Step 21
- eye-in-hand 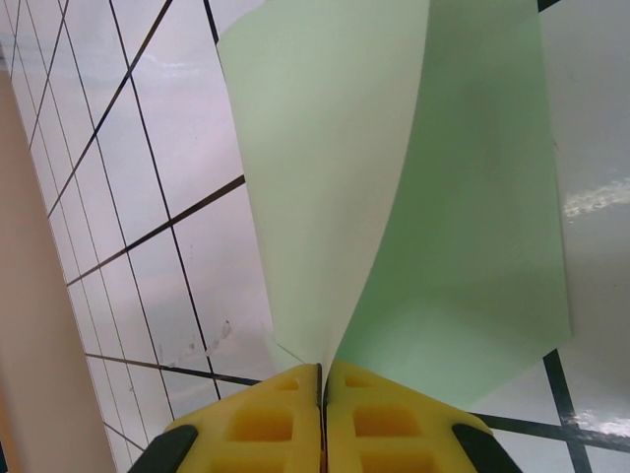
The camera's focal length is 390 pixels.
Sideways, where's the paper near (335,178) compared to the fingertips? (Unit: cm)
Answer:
0.5 to the right
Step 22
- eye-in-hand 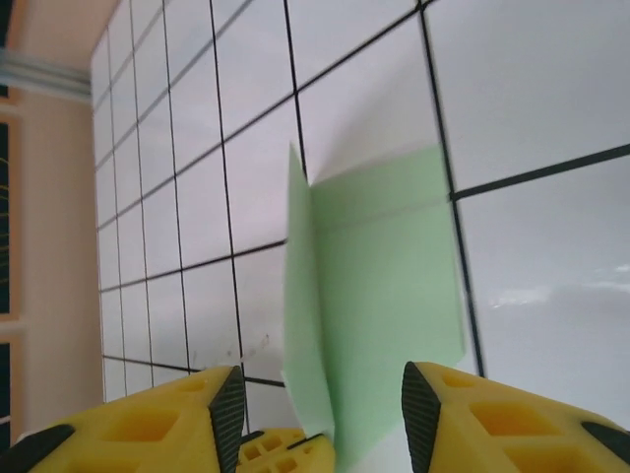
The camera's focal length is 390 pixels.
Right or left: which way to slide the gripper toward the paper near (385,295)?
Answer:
right
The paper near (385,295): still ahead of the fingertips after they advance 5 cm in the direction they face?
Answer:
Yep.
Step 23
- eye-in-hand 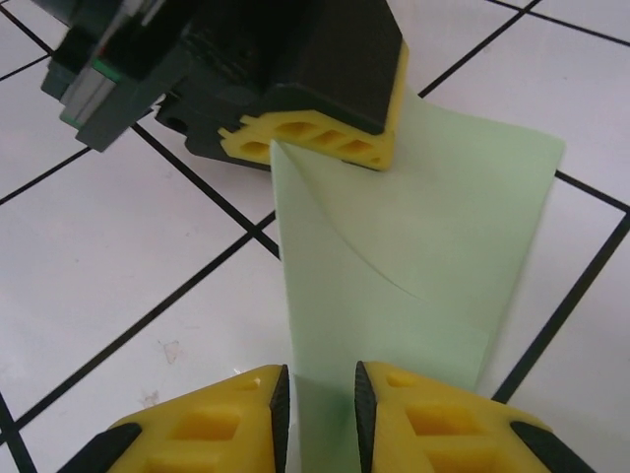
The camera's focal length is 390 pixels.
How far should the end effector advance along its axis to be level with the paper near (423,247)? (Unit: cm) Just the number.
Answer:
5.7
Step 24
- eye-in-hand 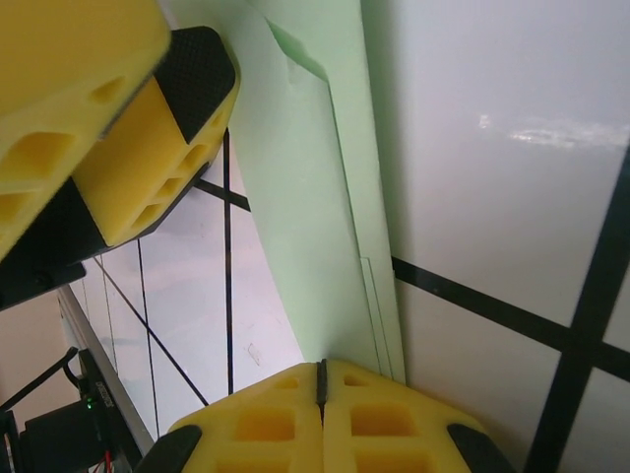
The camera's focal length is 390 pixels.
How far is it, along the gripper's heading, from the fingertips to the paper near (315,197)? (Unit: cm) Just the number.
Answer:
1.5
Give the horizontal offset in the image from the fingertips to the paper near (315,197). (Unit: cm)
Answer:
0.2 to the left
